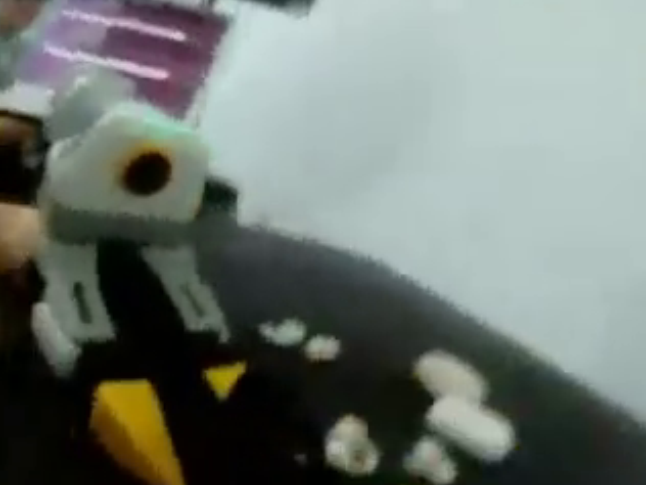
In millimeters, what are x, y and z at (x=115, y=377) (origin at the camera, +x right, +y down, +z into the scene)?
(-76, 46, 139)

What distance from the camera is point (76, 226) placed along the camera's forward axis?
6.78 inches

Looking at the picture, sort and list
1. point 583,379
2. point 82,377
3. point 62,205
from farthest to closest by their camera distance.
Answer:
point 583,379 > point 62,205 > point 82,377

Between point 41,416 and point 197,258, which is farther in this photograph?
point 197,258

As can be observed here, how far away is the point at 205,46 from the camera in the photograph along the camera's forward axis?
0.66 meters

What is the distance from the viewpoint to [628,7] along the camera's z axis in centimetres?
56.7

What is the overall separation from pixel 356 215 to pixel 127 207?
31.75 inches

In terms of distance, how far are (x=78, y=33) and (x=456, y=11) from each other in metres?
0.77

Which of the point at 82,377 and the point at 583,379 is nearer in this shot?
the point at 82,377

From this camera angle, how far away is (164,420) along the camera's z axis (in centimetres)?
13.4

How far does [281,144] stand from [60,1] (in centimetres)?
73.5

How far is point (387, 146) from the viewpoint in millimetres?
934

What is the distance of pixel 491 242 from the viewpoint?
723mm

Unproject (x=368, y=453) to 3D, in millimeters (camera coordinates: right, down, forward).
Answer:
(22, 102, 192)

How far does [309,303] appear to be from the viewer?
430mm

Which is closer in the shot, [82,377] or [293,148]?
[82,377]

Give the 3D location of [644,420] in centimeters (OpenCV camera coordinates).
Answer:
(46.1, 23.3, 45.4)

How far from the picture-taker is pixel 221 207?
1.34 m

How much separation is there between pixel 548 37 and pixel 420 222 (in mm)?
460

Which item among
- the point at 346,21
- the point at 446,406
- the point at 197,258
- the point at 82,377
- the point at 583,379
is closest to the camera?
the point at 82,377

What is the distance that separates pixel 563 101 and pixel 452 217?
306mm

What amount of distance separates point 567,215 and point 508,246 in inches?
4.71

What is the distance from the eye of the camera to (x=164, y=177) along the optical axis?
18.6cm
